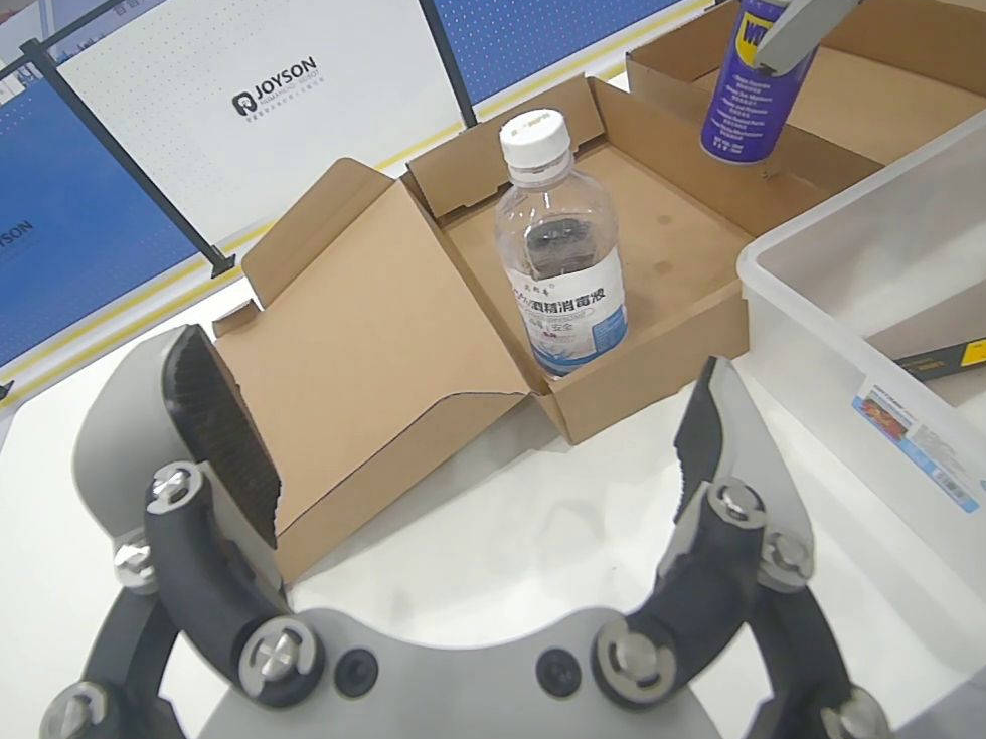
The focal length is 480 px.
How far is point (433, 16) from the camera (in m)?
2.13
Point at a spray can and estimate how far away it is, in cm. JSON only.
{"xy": [751, 103], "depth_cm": 25.9}
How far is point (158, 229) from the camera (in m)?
2.34
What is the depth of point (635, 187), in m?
0.45
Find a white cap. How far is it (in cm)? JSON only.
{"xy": [535, 140], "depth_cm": 21.0}
